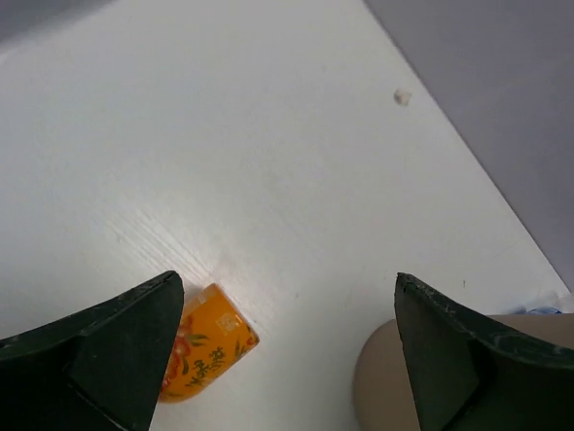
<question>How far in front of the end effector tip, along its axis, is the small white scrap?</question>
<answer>15.3 inches</answer>
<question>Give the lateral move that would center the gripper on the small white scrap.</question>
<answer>right 5.4 inches</answer>
